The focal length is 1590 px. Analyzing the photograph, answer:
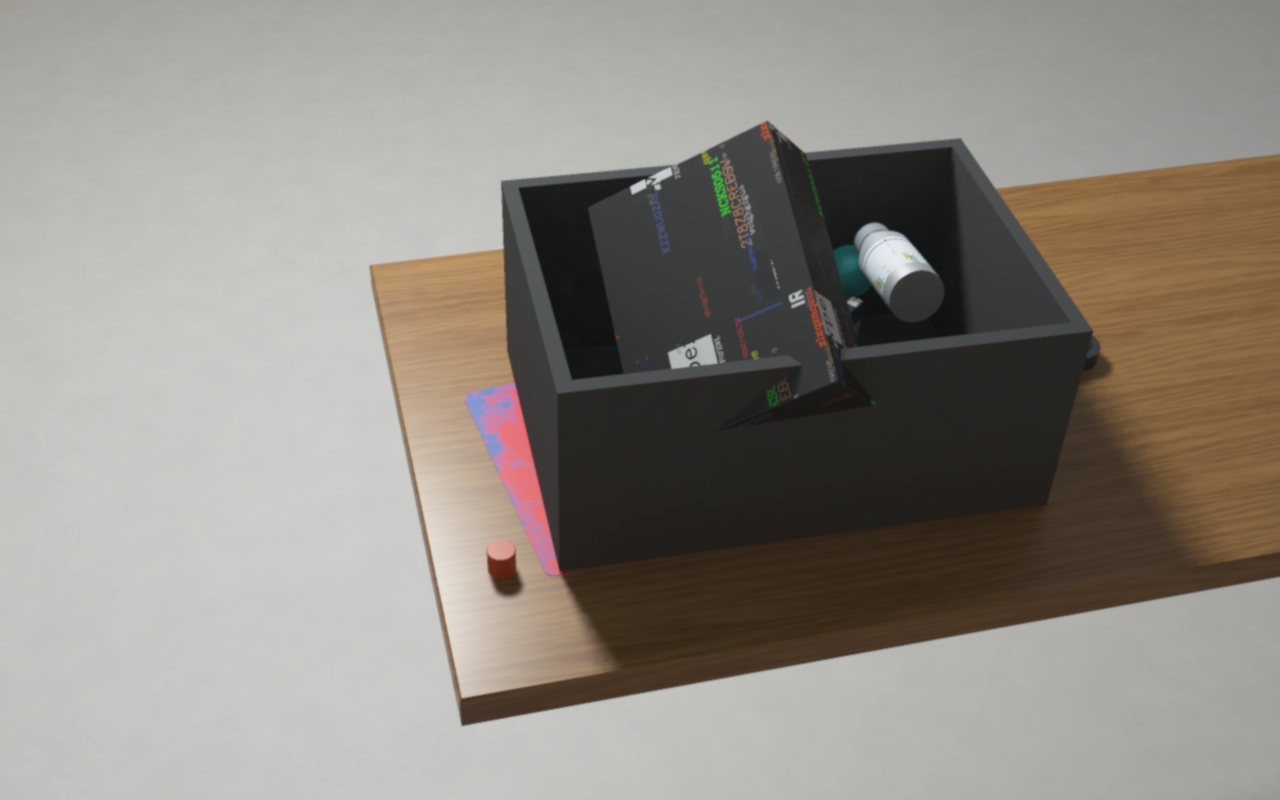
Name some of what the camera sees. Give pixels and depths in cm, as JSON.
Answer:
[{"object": "box", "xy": [731, 274], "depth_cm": 111.8}, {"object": "bottle", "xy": [898, 273], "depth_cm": 119.0}]

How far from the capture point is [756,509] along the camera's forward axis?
1.155 m

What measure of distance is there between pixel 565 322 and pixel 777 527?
274 millimetres

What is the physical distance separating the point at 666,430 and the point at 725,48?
2.280 meters

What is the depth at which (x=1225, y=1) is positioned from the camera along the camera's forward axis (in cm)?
345.7

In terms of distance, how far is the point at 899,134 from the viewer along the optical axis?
118.02 inches

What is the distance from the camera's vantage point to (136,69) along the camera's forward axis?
311.0 cm

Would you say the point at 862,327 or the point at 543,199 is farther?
the point at 862,327

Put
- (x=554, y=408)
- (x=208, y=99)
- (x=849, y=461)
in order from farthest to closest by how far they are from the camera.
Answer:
(x=208, y=99)
(x=849, y=461)
(x=554, y=408)

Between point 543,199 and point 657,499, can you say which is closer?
point 657,499

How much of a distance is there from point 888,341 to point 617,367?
0.236 meters

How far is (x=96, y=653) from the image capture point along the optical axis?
1994 mm

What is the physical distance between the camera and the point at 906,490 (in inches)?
46.29

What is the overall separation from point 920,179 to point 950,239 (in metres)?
0.057

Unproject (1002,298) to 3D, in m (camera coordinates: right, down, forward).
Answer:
(0.281, -0.079, 1.228)

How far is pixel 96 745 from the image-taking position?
6.192 ft

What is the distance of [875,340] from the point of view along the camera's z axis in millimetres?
1365

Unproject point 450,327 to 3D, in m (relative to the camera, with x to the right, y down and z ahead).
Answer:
(-0.164, -0.063, 1.369)
